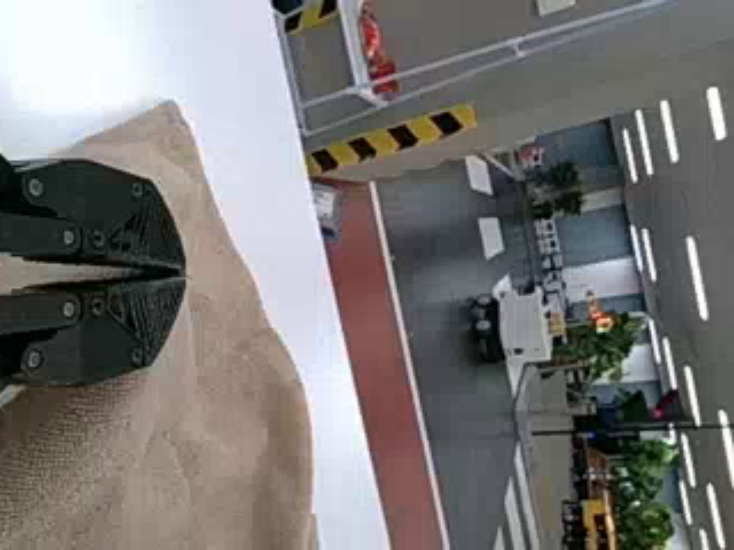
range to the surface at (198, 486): 1.1 ft
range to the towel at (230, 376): 1.2 ft
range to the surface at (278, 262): 1.6 ft
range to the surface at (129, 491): 0.9 ft
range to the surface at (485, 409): 16.0 ft
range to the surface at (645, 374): 34.3 ft
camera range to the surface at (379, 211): 10.5 ft
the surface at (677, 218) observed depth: 26.1 ft
